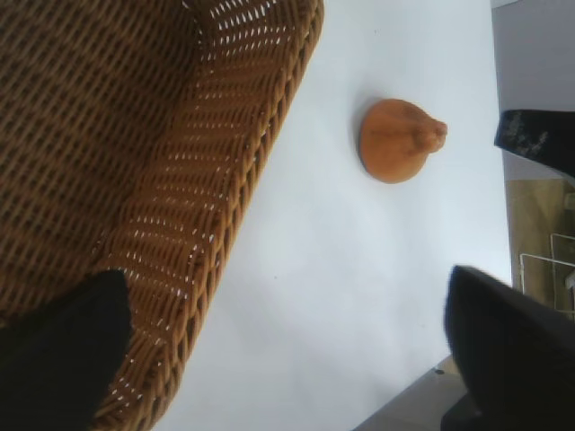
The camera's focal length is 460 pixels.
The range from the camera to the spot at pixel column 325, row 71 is 43.7 cm.
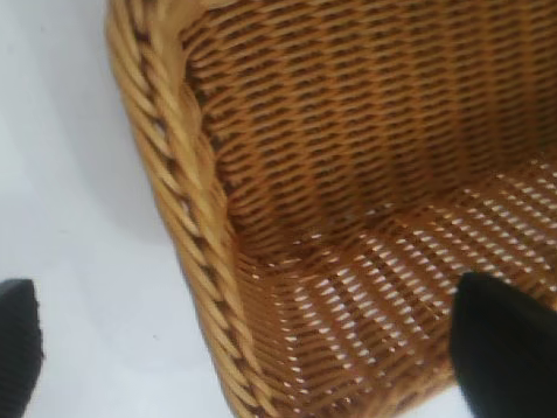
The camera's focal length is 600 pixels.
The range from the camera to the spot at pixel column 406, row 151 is 30.3 cm.
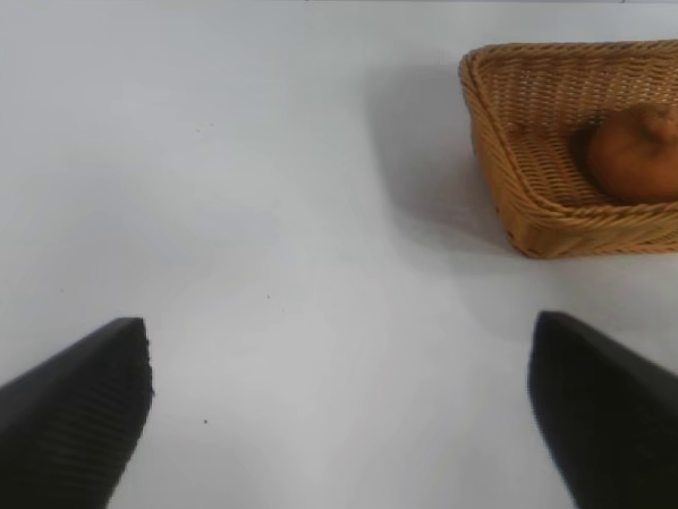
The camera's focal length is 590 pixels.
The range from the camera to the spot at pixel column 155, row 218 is 46.5 cm.
